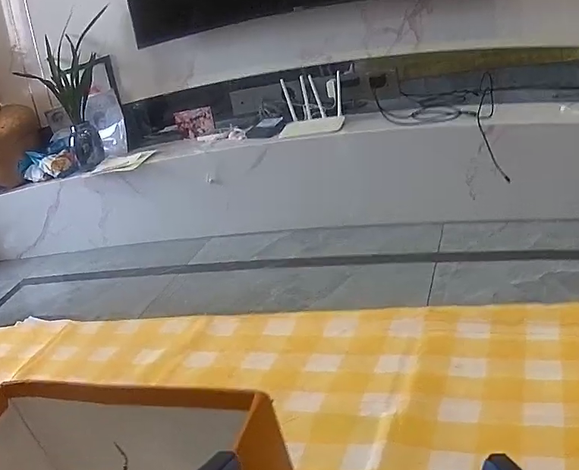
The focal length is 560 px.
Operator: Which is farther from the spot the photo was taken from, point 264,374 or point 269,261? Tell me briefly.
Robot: From the camera's viewpoint, the farther of point 264,374 and point 269,261 is point 269,261.
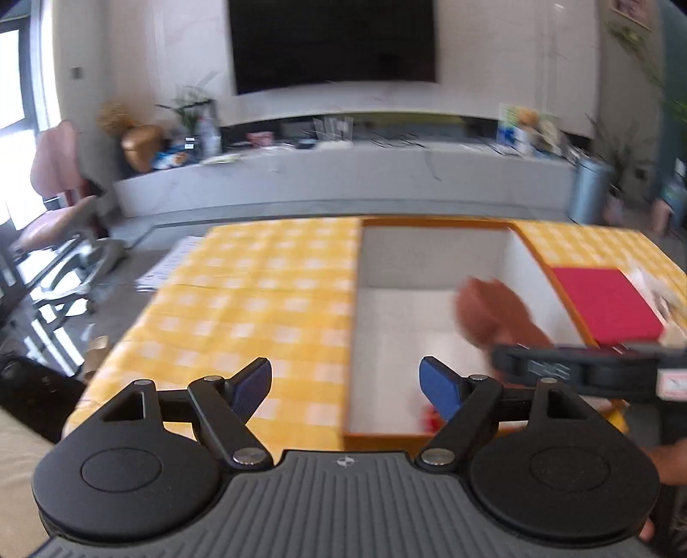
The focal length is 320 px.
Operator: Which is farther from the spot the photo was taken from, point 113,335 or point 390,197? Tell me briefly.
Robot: From the camera's viewpoint, the farther of point 113,335 and point 390,197 is point 390,197.
